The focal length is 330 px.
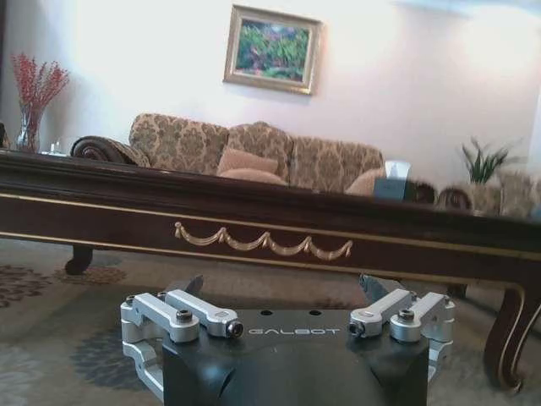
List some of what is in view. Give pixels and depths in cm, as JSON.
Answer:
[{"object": "table", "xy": [253, 211], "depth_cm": 83.6}]

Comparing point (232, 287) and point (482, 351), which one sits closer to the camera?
point (482, 351)

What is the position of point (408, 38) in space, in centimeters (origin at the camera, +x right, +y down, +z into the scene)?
(132.5, -155.4, 305.4)

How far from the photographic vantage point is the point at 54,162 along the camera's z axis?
75.2 cm

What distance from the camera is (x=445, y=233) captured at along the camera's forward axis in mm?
891

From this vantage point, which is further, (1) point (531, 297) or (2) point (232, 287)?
(2) point (232, 287)

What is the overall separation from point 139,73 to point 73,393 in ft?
8.962

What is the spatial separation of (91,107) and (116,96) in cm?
23.3

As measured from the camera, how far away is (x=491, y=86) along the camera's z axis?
3.156 metres

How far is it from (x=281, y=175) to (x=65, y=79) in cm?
199.9

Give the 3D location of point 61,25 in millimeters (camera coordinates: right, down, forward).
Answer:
(-1735, -1522, 2777)

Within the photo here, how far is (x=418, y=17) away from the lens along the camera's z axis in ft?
10.015

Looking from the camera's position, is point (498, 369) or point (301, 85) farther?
point (301, 85)

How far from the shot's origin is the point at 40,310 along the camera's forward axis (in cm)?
109.8

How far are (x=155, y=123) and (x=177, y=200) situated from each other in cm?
201.5

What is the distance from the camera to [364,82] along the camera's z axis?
3.039 m

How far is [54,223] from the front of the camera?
796 mm

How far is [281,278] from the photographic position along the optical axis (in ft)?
6.190
